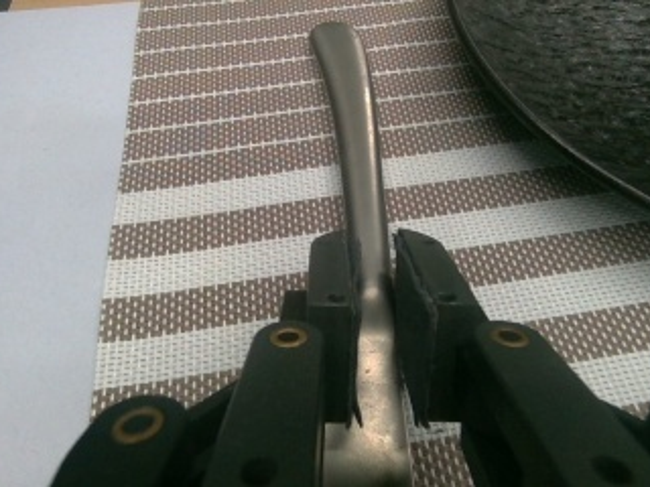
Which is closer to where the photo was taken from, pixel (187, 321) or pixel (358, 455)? Pixel (358, 455) is closer.
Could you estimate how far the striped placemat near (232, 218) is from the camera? 124 millimetres from the camera.
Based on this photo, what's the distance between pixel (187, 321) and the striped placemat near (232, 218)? Around 31 millimetres.
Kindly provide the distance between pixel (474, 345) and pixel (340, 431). Straight line: 31 millimetres.
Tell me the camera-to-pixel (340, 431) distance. Its depth is about 81 millimetres.
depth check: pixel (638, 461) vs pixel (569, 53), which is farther That would be pixel (569, 53).
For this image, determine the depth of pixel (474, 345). Roughly 67 millimetres from the viewpoint.
